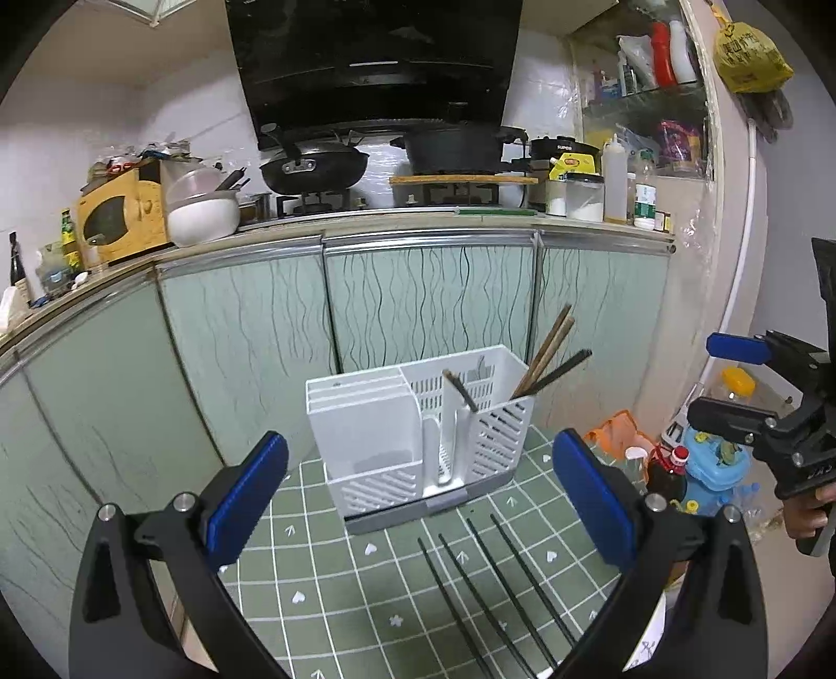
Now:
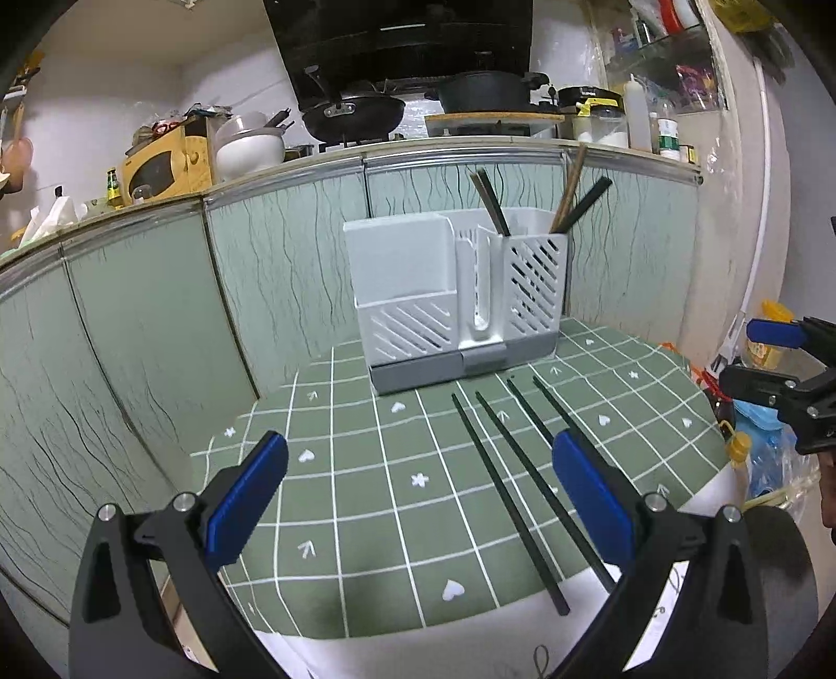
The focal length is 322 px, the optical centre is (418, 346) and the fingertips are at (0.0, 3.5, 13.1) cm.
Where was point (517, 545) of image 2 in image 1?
[474, 667]
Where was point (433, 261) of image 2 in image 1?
[400, 434]
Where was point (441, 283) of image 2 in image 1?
[408, 447]
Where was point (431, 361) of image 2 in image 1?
[398, 510]
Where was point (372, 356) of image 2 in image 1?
[344, 511]
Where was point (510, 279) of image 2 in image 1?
[475, 442]
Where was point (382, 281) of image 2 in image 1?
[350, 447]
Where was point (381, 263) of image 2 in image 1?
[349, 435]
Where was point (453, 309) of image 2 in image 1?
[418, 471]
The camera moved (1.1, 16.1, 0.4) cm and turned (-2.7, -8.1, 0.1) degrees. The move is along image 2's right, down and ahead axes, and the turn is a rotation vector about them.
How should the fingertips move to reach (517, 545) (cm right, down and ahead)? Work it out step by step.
In image 1: (474, 667)
Lens distortion: too large to triangulate
Estimated depth: about 19.0 cm
Right of the camera: about 7.1 cm
Down from the camera: about 14.2 cm
From the fingertips = (right, down, depth) - fingertips = (7.1, 14.2, 19.0) - (0.0, 3.5, 13.1) = (7.1, 10.7, 5.9) cm
Would closing now pinch that exact spot? no
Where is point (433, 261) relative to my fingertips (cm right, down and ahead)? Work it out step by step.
In image 1: (400, 434)
Lens distortion: small
With the camera's turn undone = (400, 434) rotated by (2.7, 8.1, -0.1) degrees = (446, 418)
Shift in y = 418 - 261 = 157 px
Pixels from centre = 418 - 346 = 72 px
Depth = (focal length * move down - pixels from centre * move ahead) / shift = (322 * 16.1 - 72 * 0.4) / 157 = (5184.2 - 28.8) / 157 = 5155.4 / 157 = 32.8 cm
Right of the camera: about 1.6 cm
Down from the camera: about -8.9 cm
From the fingertips = (right, down, depth) - fingertips = (1.6, -8.9, 32.8) - (0.0, 3.5, 13.1) = (1.6, -12.4, 19.7) cm
Would closing now pinch that exact spot? no
